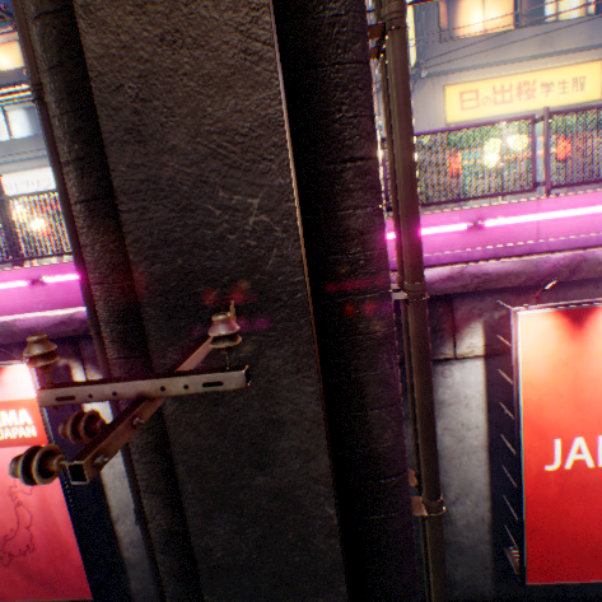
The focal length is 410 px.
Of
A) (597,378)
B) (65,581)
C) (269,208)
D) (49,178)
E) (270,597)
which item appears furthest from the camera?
(49,178)

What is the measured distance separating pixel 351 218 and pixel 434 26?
598 inches

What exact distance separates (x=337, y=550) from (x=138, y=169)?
4.01 m

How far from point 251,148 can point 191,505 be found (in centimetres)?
344

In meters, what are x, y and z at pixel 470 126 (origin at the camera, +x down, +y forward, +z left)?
(-2.71, 6.35, -2.63)

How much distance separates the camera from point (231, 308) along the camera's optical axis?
11.4 feet

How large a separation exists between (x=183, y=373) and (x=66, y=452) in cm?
687

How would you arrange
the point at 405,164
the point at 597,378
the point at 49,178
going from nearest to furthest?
the point at 405,164 < the point at 597,378 < the point at 49,178

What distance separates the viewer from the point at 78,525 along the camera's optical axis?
677 cm

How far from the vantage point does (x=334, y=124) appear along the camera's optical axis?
3.57m

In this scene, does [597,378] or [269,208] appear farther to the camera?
[597,378]

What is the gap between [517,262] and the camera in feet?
18.8

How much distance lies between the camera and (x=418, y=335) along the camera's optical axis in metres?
4.28

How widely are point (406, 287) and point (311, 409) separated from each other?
1590 mm

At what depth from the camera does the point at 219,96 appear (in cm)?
324

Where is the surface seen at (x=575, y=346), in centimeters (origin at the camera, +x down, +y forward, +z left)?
(61, 544, -367)

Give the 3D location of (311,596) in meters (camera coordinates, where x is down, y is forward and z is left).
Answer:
(3.03, 4.16, -0.10)

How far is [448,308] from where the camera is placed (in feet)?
20.0

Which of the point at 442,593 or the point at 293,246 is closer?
the point at 293,246

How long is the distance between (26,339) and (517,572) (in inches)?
342

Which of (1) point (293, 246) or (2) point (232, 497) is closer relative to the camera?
(1) point (293, 246)

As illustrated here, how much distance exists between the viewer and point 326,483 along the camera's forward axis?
3.87 m

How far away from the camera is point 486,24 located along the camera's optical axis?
1531 cm
